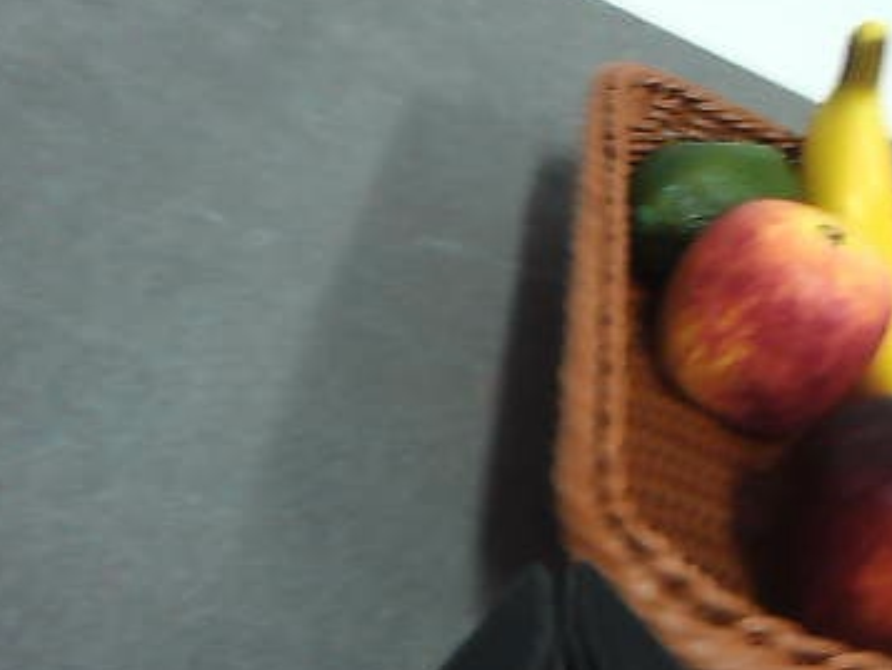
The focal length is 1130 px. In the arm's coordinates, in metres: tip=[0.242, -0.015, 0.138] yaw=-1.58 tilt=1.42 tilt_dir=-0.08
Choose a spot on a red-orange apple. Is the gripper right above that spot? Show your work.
Red-orange apple: at (773, 313)
Going straight down, the gripper lands: below the image
Offset right in the image: about 0.089 m
Offset up in the image: about 0.202 m
Image right, in the arm's axes = (cos(yaw), sin(yaw)) = (cos(-1.58), sin(-1.58)) = (-0.009, -1.000)
Image up, in the arm's axes = (-sin(yaw), cos(yaw)) = (1.000, -0.009)
Move = offset right * image right + offset up * image up = 0.089 * (-0.009, -1.000) + 0.202 * (1.000, -0.009) = (0.201, -0.091) m
New position = tip + move = (0.242, -0.015) + (0.201, -0.091) = (0.443, -0.106) m
Distance to move = sqrt(0.201^2 + (-0.091)^2) = 0.221 m
Lined up (within 0.02 m)? 0.221 >= 0.02, so no
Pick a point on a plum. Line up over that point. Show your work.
Plum: at (880, 521)
Going straight down, the gripper lands: below the image
Offset right in the image: about 0.111 m
Offset up in the image: about 0.127 m
Image right, in the arm's axes = (cos(yaw), sin(yaw)) = (cos(-1.58), sin(-1.58)) = (-0.009, -1.000)
Image up, in the arm's axes = (-sin(yaw), cos(yaw)) = (1.000, -0.009)
Move = offset right * image right + offset up * image up = 0.111 * (-0.009, -1.000) + 0.127 * (1.000, -0.009) = (0.126, -0.112) m
New position = tip + move = (0.242, -0.015) + (0.126, -0.112) = (0.368, -0.127) m
Distance to move = sqrt(0.126^2 + (-0.112)^2) = 0.169 m
Lined up to begin with (within 0.02 m)? 0.169 >= 0.02, so no
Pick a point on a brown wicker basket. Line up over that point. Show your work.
Brown wicker basket: at (668, 503)
Going straight down, the gripper lands: below the image
Offset right in the image: about 0.077 m
Offset up in the image: about 0.166 m
Image right, in the arm's axes = (cos(yaw), sin(yaw)) = (cos(-1.58), sin(-1.58)) = (-0.009, -1.000)
Image up, in the arm's axes = (-sin(yaw), cos(yaw)) = (1.000, -0.009)
Move = offset right * image right + offset up * image up = 0.077 * (-0.009, -1.000) + 0.166 * (1.000, -0.009) = (0.165, -0.078) m
New position = tip + move = (0.242, -0.015) + (0.165, -0.078) = (0.407, -0.093) m
Distance to move = sqrt(0.165^2 + (-0.078)^2) = 0.183 m
Lined up to begin with (within 0.02 m)? 0.183 >= 0.02, so no
